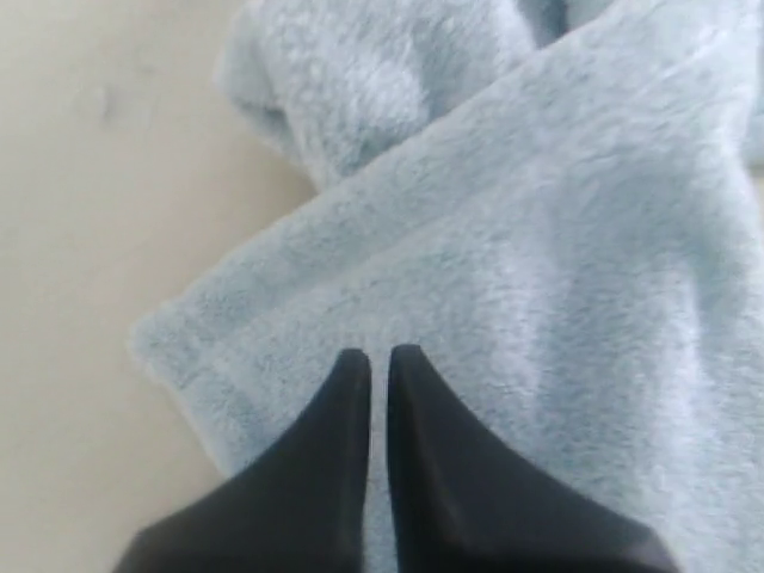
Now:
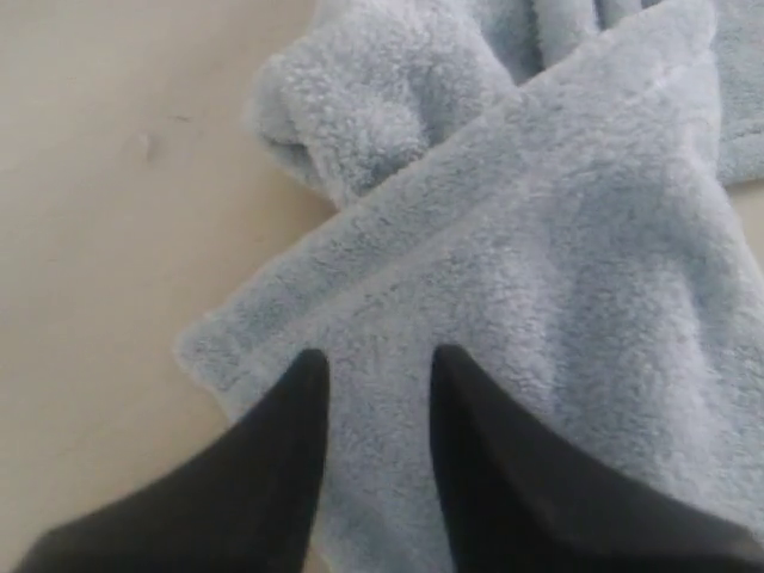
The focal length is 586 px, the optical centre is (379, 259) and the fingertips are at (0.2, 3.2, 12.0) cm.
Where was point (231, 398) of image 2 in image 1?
[189, 396]
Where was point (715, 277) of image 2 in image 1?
[725, 279]
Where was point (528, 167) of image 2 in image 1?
[541, 149]
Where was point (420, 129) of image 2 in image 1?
[421, 98]
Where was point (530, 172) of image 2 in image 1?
[542, 155]
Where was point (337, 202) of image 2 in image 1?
[318, 182]
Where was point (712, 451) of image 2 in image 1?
[693, 461]
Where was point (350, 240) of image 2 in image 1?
[329, 228]
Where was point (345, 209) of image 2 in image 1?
[326, 191]
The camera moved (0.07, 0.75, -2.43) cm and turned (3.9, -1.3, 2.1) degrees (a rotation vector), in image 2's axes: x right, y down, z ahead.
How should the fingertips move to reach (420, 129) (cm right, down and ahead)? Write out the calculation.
In image 1: (421, 98)
Lens distortion: small
Corrected for the turn = (421, 98) rotated by (-3.9, 1.3, -2.1) degrees = (428, 138)
Shift in y = 138 - 129 = 9 px, too small to triangulate
Estimated depth ≈ 16.3 cm
Right of the camera = (x - centre x) · depth / focal length = (420 - 379) · 16.3 / 586 = 1.1 cm
Down from the camera = (y - centre y) · depth / focal length = (129 - 259) · 16.3 / 586 = -3.6 cm
Offset = (right, down, depth) - fingertips = (1.1, -3.6, 16.3) - (0.2, 3.2, 12.0) = (0.9, -6.8, 4.3) cm
Between the fingers? no
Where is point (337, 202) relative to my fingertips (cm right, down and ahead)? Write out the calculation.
In image 1: (318, 182)
Lens distortion: small
Corrected for the turn = (318, 182) rotated by (-3.9, 1.3, -2.1) degrees = (330, 224)
Shift in y = 224 - 202 = 22 px
Pixels from centre = 224 - 259 = -35 px
Depth = (focal length · move down - pixels from centre · move ahead) / shift = (586 · 0.75 - (-35) · (-2.43)) / 22 = (439.5 - 85.05) / 22 = 354.45 / 22 = 16.1 cm
Right of the camera = (x - centre x) · depth / focal length = (337 - 379) · 16.1 / 586 = -1.2 cm
Down from the camera = (y - centre y) · depth / focal length = (202 - 259) · 16.1 / 586 = -1.6 cm
Offset = (right, down, depth) - fingertips = (-1.2, -1.6, 16.1) - (0.2, 3.2, 12.0) = (-1.4, -4.8, 4.1) cm
Between the fingers? no
